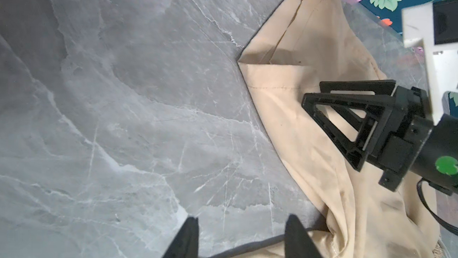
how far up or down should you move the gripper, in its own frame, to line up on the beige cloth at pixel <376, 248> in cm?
About 24.2 centimeters down.
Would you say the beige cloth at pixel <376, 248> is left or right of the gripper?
Confirmed: right.
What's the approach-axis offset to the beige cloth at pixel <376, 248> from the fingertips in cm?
Estimated 14.3 centimeters.
